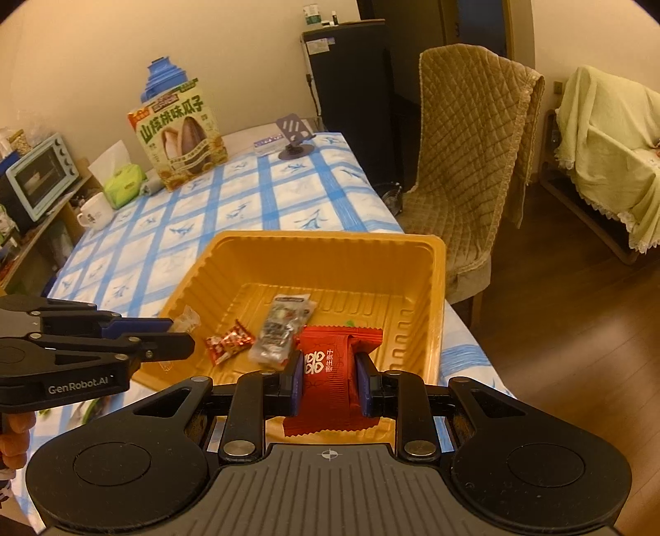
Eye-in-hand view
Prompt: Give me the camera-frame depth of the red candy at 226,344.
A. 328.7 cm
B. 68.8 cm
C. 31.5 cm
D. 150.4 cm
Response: C.

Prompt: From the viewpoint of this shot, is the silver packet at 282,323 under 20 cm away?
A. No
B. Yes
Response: A.

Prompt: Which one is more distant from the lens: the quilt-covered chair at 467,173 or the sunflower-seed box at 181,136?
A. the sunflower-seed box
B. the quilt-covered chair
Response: B.

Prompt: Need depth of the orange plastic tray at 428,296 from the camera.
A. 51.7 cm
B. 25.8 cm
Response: B.

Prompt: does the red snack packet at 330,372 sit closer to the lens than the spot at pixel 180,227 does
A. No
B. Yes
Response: B.

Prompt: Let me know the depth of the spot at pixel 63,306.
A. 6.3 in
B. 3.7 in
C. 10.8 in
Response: A.

